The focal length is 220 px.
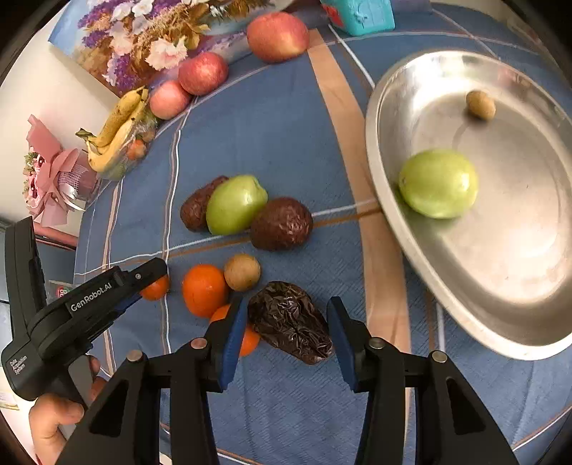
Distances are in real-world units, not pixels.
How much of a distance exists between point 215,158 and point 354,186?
0.142 meters

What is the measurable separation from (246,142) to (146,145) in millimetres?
245

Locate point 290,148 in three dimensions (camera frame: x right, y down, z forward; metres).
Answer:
(0.004, -0.076, 0.160)

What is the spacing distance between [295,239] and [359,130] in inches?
3.72

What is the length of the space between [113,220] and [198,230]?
276mm

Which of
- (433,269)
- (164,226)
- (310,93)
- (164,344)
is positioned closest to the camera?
(433,269)

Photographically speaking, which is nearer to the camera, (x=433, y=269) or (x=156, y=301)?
(x=433, y=269)

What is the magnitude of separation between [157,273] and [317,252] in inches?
5.23

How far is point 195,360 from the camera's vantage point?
6.5 centimetres

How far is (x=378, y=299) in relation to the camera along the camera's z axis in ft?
0.379

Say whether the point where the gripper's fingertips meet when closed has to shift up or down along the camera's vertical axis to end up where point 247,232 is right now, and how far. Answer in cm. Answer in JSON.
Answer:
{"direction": "up", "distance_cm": 4.7}

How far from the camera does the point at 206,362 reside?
0.222 feet

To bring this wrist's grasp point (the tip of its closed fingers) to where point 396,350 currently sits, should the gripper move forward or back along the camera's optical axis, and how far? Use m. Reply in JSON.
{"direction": "back", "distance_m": 0.061}

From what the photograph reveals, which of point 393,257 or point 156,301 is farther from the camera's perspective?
point 156,301

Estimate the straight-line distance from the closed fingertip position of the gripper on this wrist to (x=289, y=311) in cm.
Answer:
1.7

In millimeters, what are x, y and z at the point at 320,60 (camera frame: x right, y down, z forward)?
(38, -195, 167)

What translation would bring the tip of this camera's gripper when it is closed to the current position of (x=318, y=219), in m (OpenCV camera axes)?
(0.021, -0.054, 0.012)

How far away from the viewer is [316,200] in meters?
0.144

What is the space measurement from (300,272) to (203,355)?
3.35 inches

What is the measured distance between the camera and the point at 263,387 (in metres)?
0.133

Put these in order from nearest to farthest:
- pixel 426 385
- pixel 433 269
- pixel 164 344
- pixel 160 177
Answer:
pixel 426 385
pixel 433 269
pixel 164 344
pixel 160 177

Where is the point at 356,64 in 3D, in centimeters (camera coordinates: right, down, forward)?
(6.7, -17.1, 14.6)

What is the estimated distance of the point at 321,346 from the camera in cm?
10.9

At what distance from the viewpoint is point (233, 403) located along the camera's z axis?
140mm

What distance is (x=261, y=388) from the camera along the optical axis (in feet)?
0.439

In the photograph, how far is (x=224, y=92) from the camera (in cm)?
22.8

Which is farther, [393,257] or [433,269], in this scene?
[393,257]
